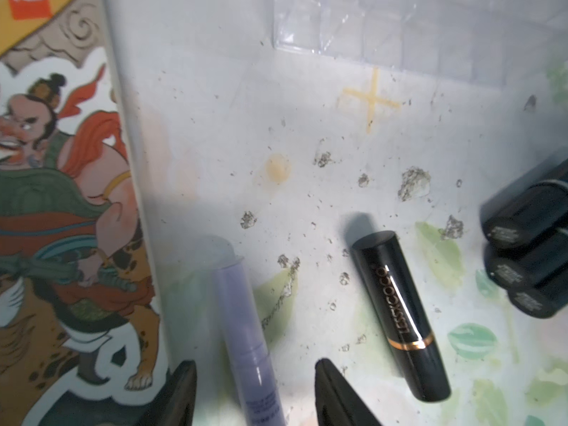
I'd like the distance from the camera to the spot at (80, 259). 7.8 cm.
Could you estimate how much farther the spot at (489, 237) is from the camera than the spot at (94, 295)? 7.7 cm.
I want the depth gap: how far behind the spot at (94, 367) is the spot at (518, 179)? 9.5 cm.
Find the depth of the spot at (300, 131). 12.1 cm.
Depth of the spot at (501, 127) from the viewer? 16.4 cm.
